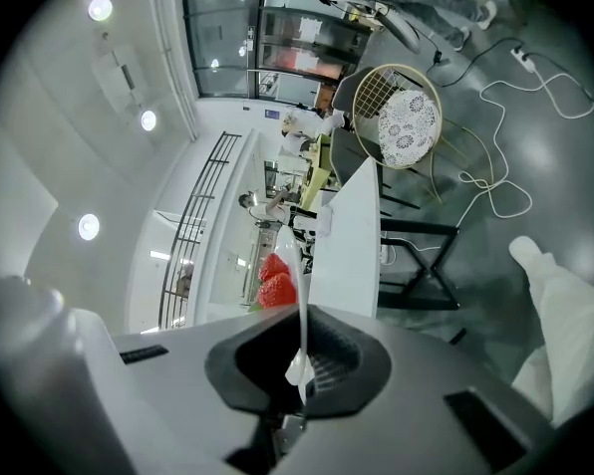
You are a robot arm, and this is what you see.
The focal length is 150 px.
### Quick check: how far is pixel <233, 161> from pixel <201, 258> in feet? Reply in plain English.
Best guess: 9.3 feet.

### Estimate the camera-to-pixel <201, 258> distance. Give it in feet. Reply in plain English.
Somewhere near 10.3 feet.

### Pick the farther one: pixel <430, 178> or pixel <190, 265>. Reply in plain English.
I'd go with pixel <190, 265>.

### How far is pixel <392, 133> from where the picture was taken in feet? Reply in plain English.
Roughly 2.2 feet from the viewpoint.

